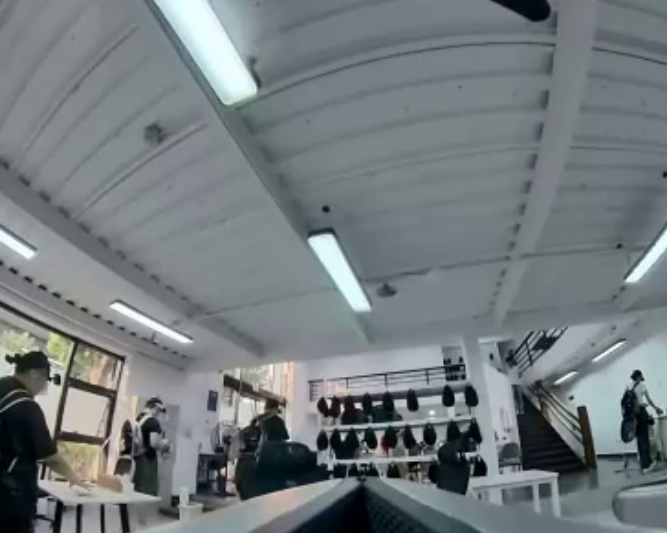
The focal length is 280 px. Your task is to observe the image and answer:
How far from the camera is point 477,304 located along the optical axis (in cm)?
367.8

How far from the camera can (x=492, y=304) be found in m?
3.68

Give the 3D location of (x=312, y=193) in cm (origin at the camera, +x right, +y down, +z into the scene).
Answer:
(-17.6, -61.1, 236.4)

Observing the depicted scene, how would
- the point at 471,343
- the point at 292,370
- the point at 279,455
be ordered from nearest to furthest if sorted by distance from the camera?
the point at 279,455, the point at 471,343, the point at 292,370

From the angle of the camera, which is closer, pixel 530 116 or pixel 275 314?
pixel 530 116

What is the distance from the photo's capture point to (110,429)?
11.485 feet

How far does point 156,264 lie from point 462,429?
4196mm

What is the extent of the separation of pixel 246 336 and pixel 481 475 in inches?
163.53

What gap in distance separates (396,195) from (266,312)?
2516 millimetres

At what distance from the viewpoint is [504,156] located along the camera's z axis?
1958 millimetres

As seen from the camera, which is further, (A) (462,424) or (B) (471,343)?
(B) (471,343)

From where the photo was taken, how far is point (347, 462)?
2915mm

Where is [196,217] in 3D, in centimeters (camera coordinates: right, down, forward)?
(-125.5, -49.5, 254.2)

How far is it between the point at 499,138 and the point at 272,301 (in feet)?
10.05

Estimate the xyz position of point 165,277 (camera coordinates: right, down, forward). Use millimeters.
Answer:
(-2073, 53, 3256)

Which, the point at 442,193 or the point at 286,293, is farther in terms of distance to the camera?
the point at 286,293

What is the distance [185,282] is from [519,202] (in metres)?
3.79

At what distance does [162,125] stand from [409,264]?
8.548 feet

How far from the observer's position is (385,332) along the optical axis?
4.33m

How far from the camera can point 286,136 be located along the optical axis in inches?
77.71

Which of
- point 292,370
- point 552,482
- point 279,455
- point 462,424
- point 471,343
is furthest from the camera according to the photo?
point 292,370

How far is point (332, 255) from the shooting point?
2.35 meters

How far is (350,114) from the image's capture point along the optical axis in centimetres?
183.9
